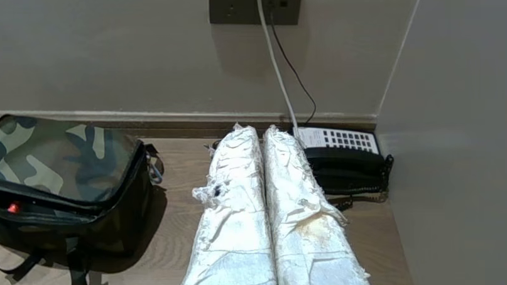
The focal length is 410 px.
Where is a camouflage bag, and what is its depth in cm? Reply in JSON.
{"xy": [57, 177], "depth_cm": 72.7}
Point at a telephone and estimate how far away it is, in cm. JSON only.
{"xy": [350, 166], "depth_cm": 90.6}
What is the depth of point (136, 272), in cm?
80.8
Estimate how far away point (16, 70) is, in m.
0.908
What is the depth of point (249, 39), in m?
0.837
